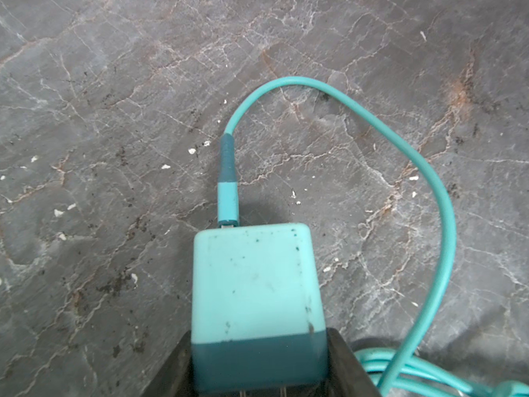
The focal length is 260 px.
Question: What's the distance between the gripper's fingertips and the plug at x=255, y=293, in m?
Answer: 0.027

